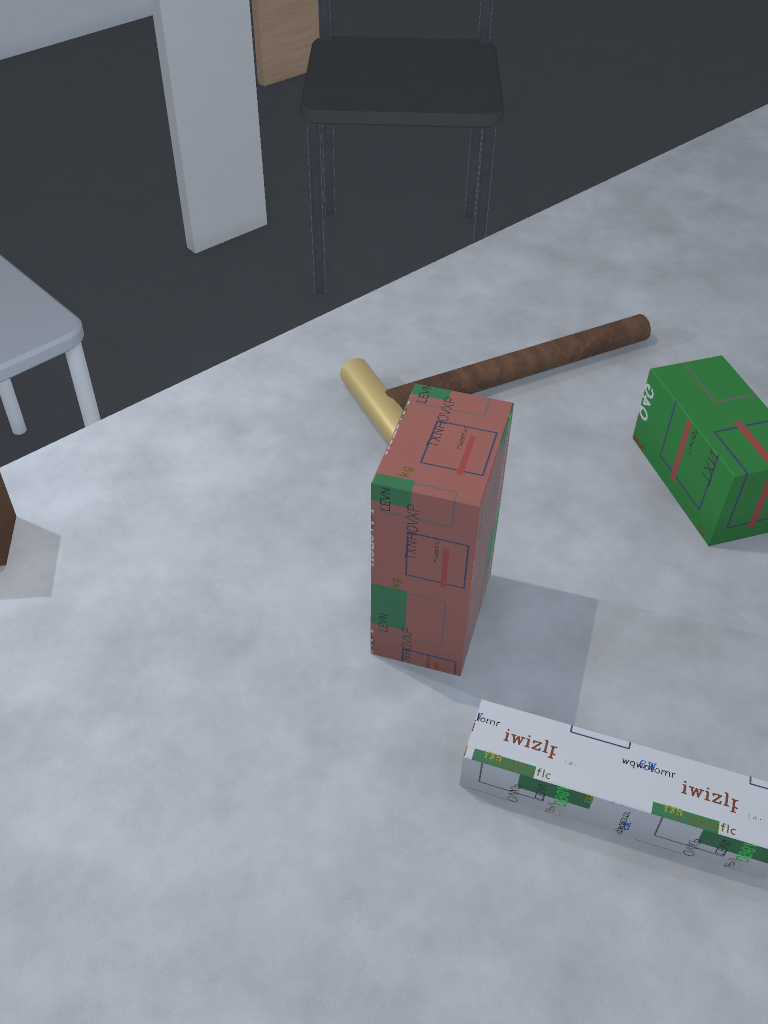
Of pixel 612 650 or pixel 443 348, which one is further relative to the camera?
pixel 443 348

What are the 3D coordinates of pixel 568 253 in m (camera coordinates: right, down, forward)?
(0.194, -0.272, 1.045)

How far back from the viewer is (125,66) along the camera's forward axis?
3374 mm

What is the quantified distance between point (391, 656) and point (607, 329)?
403 mm

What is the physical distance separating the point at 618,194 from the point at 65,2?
3.037 meters

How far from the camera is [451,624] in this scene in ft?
2.085

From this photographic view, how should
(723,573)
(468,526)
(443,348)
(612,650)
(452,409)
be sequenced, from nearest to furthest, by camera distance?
(468,526) → (452,409) → (612,650) → (723,573) → (443,348)

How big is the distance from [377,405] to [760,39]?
349.3 cm

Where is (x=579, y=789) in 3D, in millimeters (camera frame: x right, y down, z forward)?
(113, 161, 577)

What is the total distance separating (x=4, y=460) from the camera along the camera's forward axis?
2018mm

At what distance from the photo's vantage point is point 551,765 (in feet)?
1.928

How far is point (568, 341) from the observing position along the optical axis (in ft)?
2.937

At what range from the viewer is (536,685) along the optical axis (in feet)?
2.194

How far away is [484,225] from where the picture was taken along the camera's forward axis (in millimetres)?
2297

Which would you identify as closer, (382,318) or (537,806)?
(537,806)

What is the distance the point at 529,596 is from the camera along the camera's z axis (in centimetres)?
72.2

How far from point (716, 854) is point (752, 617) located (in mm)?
197
